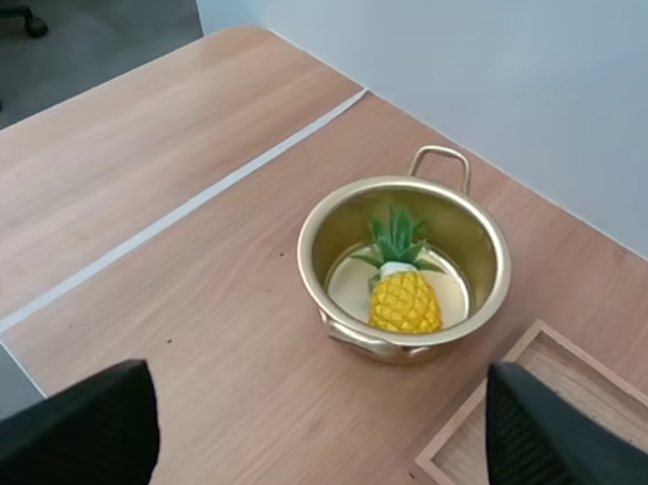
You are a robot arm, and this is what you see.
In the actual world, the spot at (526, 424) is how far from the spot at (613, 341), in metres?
0.453
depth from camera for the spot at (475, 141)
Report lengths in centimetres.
61.7
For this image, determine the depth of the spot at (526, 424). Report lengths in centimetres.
8.8
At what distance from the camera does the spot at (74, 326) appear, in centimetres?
49.9
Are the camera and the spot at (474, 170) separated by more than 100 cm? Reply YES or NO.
NO.
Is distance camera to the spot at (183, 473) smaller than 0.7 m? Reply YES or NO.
YES.
